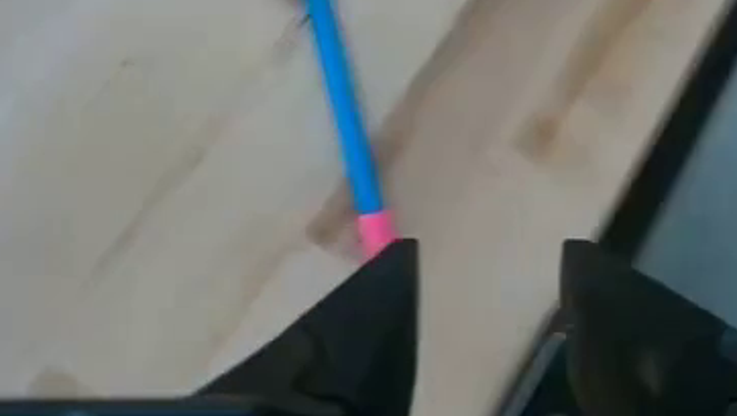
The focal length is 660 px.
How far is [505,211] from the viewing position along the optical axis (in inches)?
9.34

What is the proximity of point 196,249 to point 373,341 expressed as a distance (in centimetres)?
14.6

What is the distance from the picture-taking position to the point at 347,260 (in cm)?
22.1

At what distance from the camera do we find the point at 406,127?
8.87 inches

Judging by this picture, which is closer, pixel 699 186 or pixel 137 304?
pixel 137 304

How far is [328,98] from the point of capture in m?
0.22

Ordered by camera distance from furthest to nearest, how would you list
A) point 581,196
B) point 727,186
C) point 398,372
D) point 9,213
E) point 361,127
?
point 727,186 > point 581,196 > point 361,127 > point 9,213 > point 398,372

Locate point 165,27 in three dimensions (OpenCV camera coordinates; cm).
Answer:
(-6.1, -5.5, 20.3)

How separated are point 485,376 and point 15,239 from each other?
15.5 cm

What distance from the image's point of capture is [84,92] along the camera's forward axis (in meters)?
0.20

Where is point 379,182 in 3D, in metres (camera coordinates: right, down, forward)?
(0.004, -0.009, 0.223)

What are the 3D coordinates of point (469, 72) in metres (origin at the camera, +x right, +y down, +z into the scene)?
(0.036, -0.049, 0.232)

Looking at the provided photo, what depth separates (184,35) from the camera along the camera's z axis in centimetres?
20.4

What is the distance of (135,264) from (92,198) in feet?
0.07

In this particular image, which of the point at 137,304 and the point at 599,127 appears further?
the point at 599,127

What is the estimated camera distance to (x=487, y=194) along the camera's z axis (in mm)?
235

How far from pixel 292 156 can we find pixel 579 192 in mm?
110

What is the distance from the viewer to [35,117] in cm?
19.4

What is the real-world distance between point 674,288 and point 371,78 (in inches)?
5.98

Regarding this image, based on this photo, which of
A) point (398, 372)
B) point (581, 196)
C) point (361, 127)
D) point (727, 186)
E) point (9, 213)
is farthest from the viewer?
point (727, 186)

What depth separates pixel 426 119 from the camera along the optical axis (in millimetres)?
228

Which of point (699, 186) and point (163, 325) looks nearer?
point (163, 325)

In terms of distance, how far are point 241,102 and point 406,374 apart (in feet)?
0.47
